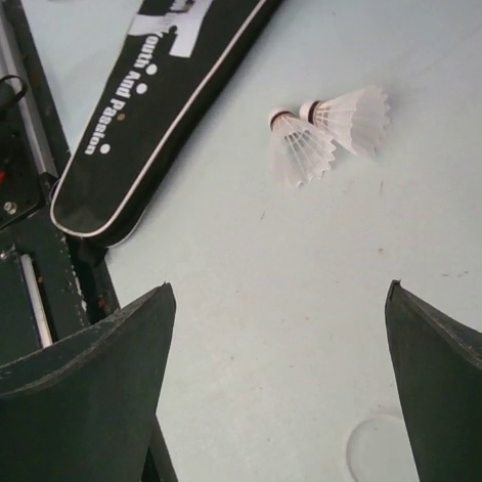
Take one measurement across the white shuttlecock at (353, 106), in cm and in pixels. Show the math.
Actual size ≈ 4.9 cm
Endpoints: (333, 137), (366, 88)
Size in the image = √((366 - 333)² + (137 - 88)²) = 59 px
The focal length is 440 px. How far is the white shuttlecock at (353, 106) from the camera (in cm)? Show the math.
Depth = focal length × actual size / size in the image = 440 × 4.9 / 59 = 36.5 cm
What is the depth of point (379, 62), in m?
0.436
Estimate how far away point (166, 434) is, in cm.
39.1
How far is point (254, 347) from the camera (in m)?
0.391
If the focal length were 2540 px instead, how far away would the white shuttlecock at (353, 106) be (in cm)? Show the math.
Depth = focal length × actual size / size in the image = 2540 × 4.9 / 59 = 210.9 cm
